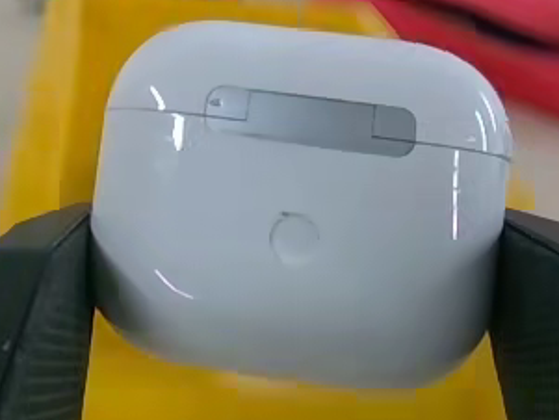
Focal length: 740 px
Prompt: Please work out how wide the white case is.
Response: 0.050 m

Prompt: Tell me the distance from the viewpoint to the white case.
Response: 0.087 m

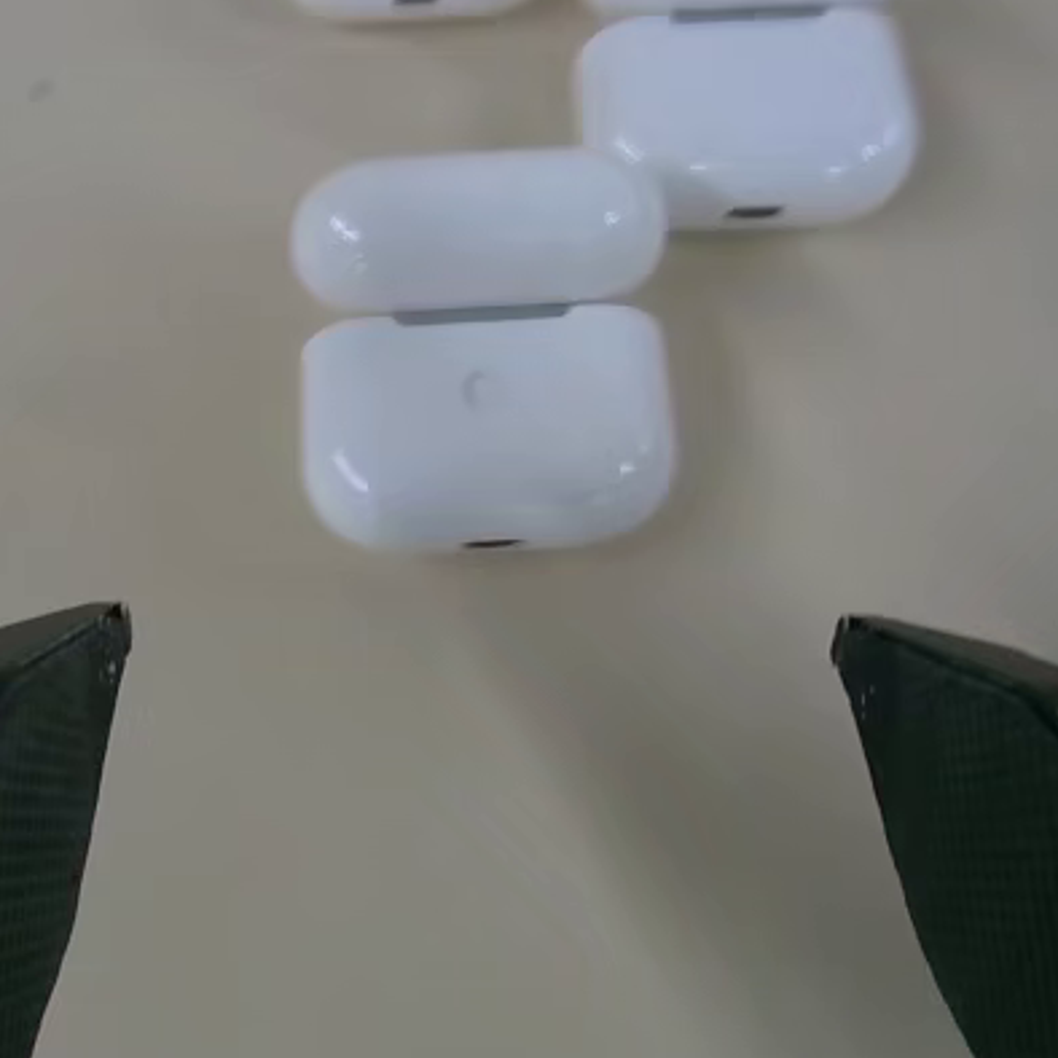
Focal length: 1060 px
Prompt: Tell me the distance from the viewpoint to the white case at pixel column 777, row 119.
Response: 0.155 m

